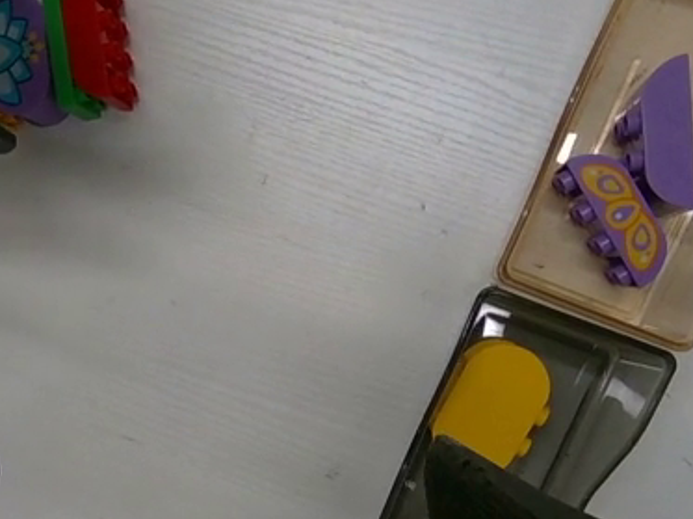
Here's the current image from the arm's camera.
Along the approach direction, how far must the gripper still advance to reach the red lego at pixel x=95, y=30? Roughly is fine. Counting only the direction the gripper points, the red lego at pixel x=95, y=30 is ahead of the jaw tips by 276 millimetres.
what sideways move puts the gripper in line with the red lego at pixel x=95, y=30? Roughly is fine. For the fingers to line up with the red lego at pixel x=95, y=30, the hand should shift 67 millimetres to the left.
